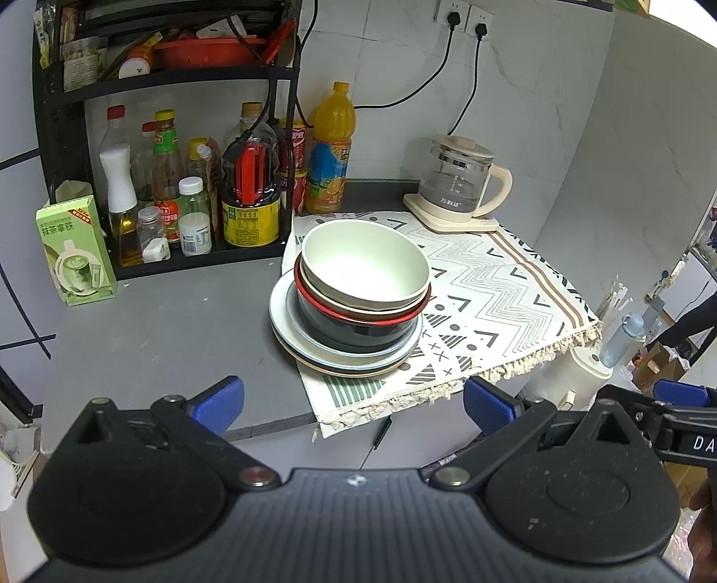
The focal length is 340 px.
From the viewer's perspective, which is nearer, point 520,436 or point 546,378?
point 520,436

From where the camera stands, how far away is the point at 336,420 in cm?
36.7

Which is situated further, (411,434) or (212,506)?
(411,434)

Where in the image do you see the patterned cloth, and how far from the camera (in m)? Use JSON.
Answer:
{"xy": [493, 278], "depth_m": 0.618}

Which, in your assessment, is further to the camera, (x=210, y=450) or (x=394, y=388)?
(x=394, y=388)

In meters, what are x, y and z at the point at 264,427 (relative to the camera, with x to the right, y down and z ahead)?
(-0.102, 0.143, 0.344)

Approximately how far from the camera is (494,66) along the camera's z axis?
0.655 metres

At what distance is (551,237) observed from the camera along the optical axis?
47.55 inches

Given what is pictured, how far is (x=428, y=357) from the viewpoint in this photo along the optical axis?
436 mm

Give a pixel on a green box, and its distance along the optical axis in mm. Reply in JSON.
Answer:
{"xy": [76, 251], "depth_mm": 345}

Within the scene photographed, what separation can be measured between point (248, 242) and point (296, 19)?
0.369 meters

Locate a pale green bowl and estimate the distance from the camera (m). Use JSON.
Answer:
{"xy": [365, 265], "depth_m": 0.439}

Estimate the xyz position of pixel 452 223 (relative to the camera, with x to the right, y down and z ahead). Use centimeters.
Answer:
(21.9, -17.1, 71.4)

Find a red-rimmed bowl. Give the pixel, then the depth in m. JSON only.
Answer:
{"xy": [359, 314], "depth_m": 0.331}

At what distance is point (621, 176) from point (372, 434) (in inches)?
46.80

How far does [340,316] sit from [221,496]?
0.282m

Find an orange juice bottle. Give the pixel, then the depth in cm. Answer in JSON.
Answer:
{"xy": [332, 148], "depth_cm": 58.9}

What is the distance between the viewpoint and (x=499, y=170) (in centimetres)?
66.1

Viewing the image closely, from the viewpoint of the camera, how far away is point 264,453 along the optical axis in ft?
1.336

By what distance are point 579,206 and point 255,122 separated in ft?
3.954

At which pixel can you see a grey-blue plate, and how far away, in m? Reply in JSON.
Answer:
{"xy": [287, 323], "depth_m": 0.391}

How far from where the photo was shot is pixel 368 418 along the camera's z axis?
389 millimetres

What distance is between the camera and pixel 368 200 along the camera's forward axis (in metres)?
0.750
